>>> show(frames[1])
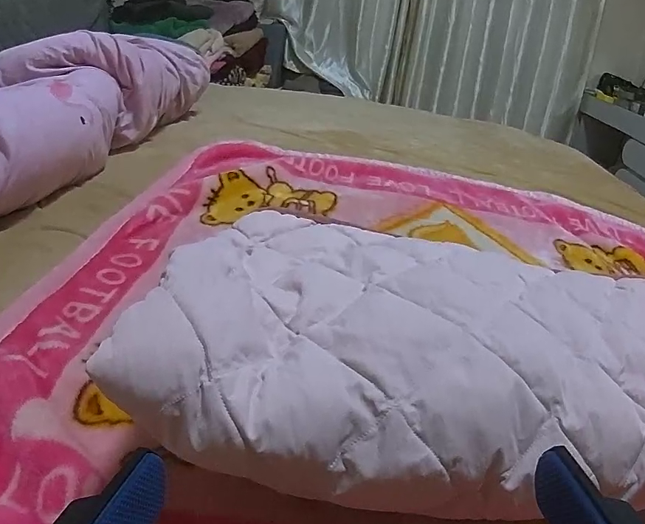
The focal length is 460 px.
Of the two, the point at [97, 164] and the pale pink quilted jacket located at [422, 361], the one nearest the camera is the pale pink quilted jacket located at [422, 361].
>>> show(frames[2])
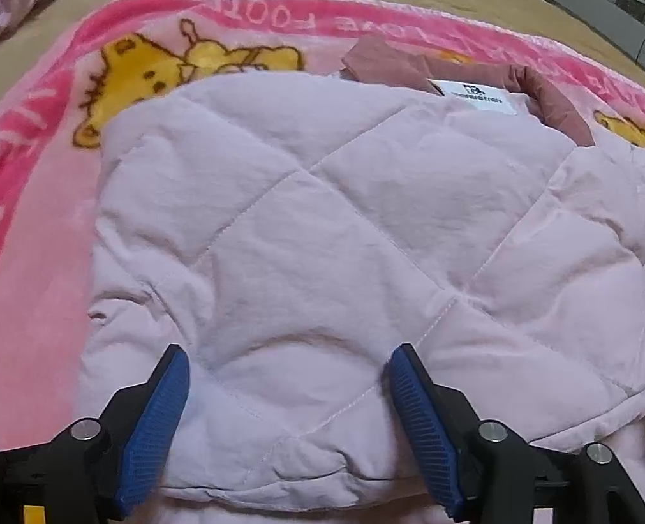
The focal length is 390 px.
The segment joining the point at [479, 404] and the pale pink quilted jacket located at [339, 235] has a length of 0.07 metres.
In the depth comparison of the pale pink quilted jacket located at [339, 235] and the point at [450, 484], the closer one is the point at [450, 484].
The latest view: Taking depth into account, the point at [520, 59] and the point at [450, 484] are 0.56 metres apart.
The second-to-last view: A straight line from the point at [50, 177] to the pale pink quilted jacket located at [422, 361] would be 0.70 metres long.
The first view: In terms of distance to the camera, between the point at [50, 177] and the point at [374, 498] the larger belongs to the point at [50, 177].
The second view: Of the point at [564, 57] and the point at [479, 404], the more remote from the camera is the point at [564, 57].
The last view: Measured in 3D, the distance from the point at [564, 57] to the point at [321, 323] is 0.66 metres.
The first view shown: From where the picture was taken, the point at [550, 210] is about 0.84 metres away.
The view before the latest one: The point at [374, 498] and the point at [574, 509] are 0.16 metres apart.
